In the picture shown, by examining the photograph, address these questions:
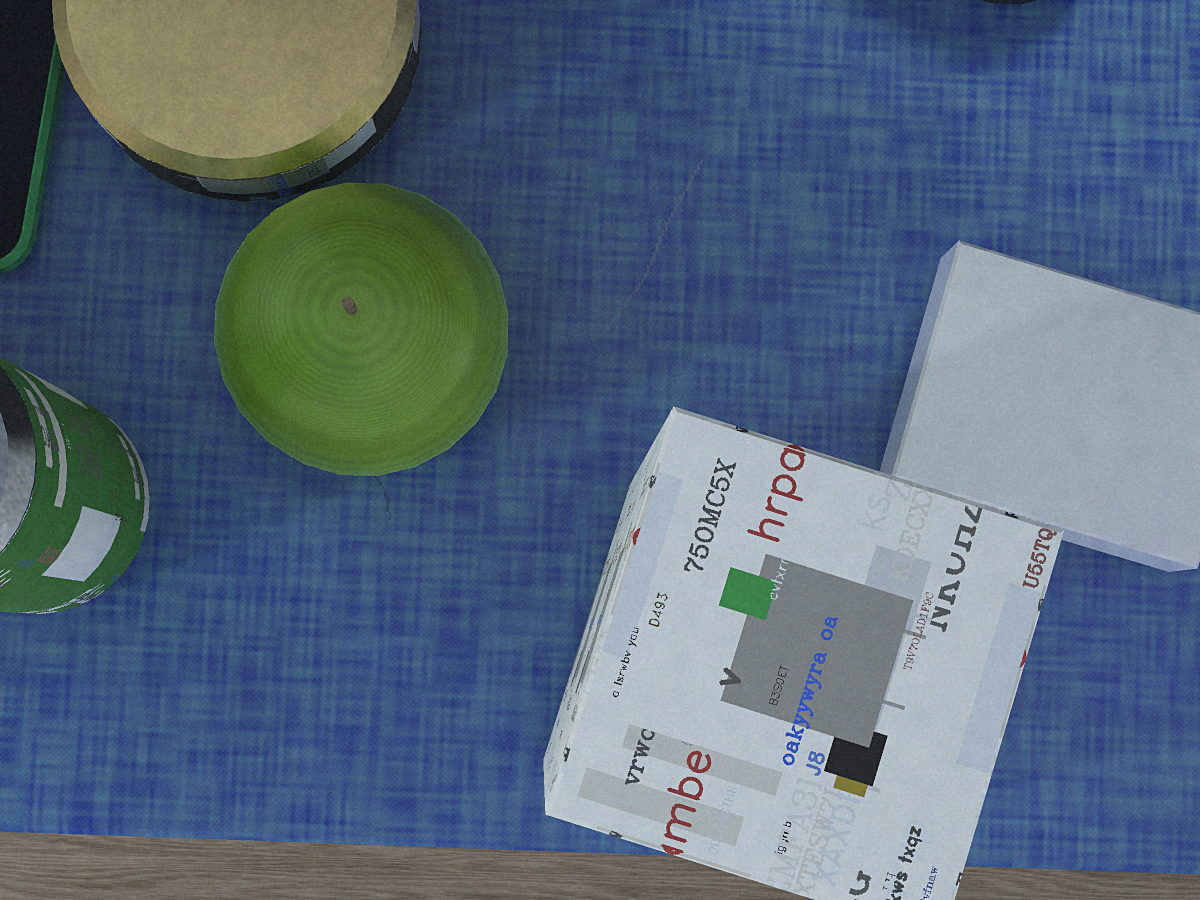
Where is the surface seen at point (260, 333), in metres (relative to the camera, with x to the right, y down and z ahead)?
(-0.075, -0.026, 0.504)

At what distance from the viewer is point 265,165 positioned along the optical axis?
531 millimetres

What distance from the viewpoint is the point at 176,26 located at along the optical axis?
0.532 metres

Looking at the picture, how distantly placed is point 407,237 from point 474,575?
9.4 cm

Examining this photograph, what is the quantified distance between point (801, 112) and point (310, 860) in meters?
0.973

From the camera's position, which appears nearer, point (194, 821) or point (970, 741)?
point (970, 741)

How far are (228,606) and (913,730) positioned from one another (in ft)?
0.753

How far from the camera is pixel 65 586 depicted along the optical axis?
0.506 m

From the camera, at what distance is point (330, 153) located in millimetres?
536

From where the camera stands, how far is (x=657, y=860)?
145.6 centimetres

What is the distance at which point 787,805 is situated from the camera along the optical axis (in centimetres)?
37.3

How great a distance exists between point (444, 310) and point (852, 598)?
15.9 centimetres

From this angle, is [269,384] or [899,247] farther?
[899,247]

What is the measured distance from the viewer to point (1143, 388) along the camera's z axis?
53.9 centimetres

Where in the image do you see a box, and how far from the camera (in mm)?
(797, 667), 375 mm

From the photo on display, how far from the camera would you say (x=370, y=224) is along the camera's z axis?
19.93 inches

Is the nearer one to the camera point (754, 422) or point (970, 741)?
point (970, 741)

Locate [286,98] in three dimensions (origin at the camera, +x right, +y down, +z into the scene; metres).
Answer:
(-0.073, -0.081, 0.531)
